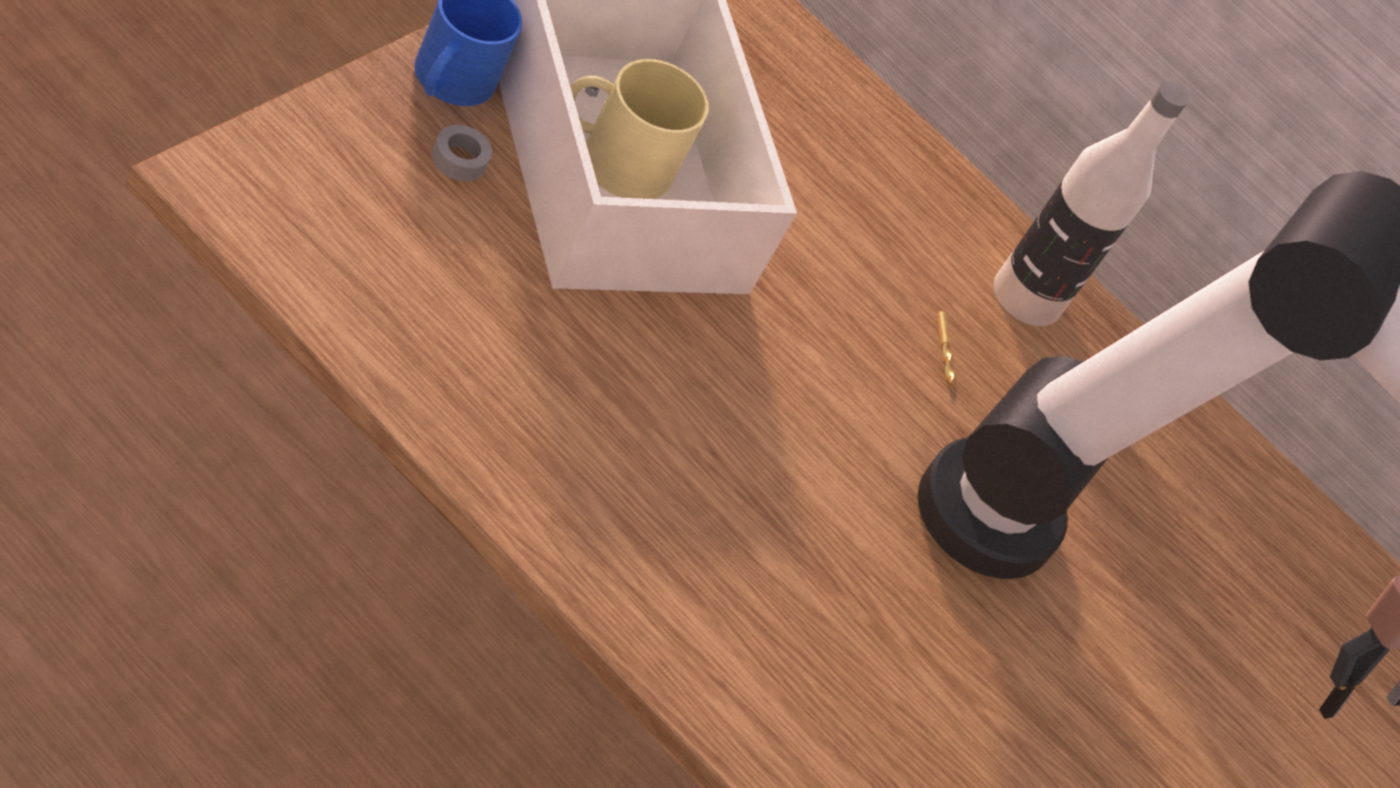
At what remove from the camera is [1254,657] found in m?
2.32

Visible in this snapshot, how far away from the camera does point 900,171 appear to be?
2.55 meters

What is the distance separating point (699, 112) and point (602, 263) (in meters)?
0.20

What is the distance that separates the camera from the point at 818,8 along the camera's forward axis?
118.32 inches

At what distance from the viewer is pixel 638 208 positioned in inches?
87.34

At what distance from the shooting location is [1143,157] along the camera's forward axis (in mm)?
2325

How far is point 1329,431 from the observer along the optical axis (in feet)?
9.16

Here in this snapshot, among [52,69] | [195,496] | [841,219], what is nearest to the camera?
[841,219]

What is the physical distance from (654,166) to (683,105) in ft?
0.26

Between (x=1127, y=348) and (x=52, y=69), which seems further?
(x=52, y=69)

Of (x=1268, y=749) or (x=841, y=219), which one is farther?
(x=841, y=219)

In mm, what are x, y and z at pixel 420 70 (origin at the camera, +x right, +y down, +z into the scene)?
(-265, -307, 2377)

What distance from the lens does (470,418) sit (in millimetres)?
2162

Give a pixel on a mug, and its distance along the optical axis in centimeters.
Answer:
[636,143], 232.7 centimeters

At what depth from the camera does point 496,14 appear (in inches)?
93.97

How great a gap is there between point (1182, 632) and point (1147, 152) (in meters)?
0.45

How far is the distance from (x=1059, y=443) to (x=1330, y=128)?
26.44 inches

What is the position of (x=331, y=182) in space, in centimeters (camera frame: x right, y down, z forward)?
(-33.4, -19.1, 226.7)
